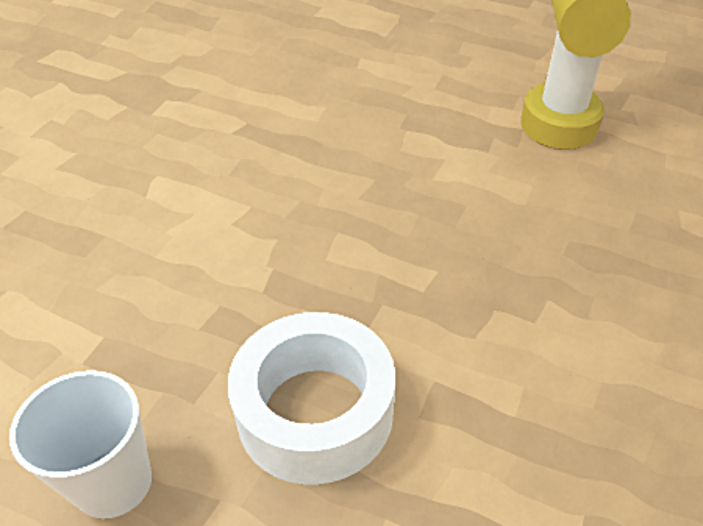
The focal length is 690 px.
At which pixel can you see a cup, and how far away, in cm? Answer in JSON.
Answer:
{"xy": [83, 436], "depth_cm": 47.2}

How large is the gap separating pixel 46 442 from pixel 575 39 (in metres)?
0.552

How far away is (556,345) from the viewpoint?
55.4 cm

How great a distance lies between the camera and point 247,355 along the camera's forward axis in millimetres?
493

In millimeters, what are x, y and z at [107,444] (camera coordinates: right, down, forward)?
(-168, 126, 486)

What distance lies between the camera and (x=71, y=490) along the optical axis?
16.33 inches

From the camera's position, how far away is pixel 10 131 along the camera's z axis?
0.756 m

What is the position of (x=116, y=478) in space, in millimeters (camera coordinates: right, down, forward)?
(-141, 131, 423)

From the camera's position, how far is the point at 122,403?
0.452 metres

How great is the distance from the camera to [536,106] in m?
0.725

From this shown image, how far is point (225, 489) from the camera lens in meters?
0.474

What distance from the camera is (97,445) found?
483 millimetres
